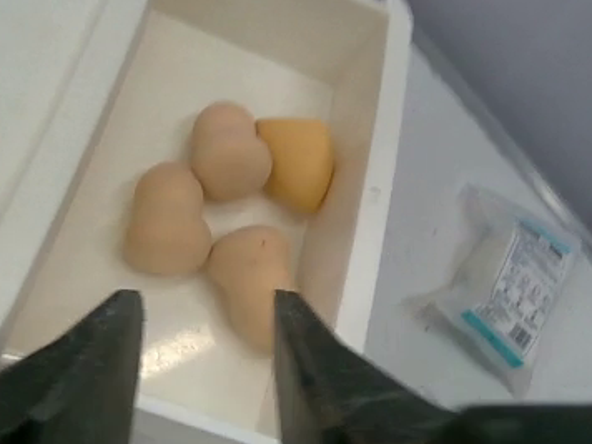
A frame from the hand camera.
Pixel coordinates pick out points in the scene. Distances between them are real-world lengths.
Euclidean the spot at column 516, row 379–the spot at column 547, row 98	29.1 cm
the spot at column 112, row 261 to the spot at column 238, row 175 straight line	7.3 cm
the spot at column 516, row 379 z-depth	52.5 cm
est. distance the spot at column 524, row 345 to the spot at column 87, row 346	46.6 cm
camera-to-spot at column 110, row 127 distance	33.1 cm
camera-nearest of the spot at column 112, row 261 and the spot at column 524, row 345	The spot at column 112, row 261
